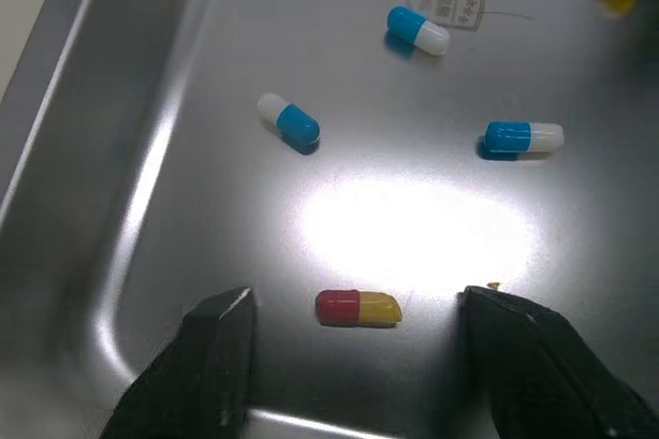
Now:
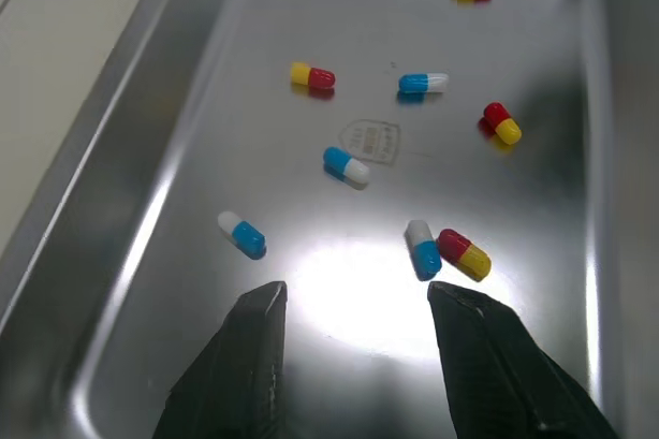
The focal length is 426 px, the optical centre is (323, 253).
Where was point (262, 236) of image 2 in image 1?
[315, 124]
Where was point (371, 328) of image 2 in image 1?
[459, 236]
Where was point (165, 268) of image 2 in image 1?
[194, 168]
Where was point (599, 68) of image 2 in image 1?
out of view
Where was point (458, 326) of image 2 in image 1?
on the gripper
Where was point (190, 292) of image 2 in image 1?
[226, 196]
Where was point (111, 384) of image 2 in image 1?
[137, 309]
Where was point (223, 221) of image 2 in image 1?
[265, 106]
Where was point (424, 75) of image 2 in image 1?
out of view
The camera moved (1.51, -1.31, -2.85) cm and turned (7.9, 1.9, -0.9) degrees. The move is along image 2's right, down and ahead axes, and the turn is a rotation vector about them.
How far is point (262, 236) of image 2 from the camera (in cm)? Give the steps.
Match in image 1: (315, 124)
Lens distortion: small
With the camera's turn undone = (315, 124) rotated by (-7.9, -1.9, 0.9) degrees = (303, 186)
Parallax in y = 186 − 236 = -50 px
Pixels from centre = 186 − 253 = -67 px
Depth = (focal length × move down − pixels from centre × move ahead) / parallax = (426 × (-1.31) − (-67) × (-2.85)) / (-50) = (-558.06 − 190.95) / (-50) = -749.01 / (-50) = 15.0 cm
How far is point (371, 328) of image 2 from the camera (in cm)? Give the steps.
Match in image 1: (459, 236)
Lens distortion: small
With the camera's turn undone = (459, 236) rotated by (-7.9, -1.9, 0.9) degrees = (444, 297)
Parallax in x = 444 − 371 = 73 px
Pixels from centre = 444 − 323 = 121 px
Depth = (focal length × move right − pixels from centre × move ahead) / parallax = (426 × 1.51 − 121 × (-2.85)) / 73 = (643.26 − (-344.85)) / 73 = 988.11 / 73 = 13.5 cm
